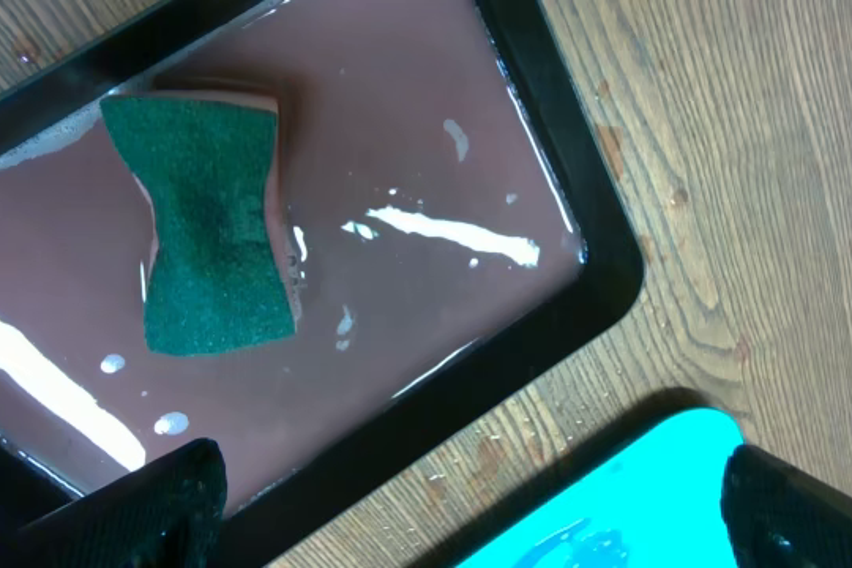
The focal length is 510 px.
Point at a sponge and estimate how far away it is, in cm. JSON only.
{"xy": [196, 144], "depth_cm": 16.7}
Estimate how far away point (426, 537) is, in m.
0.29
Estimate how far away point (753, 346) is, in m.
0.33
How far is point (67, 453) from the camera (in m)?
0.21
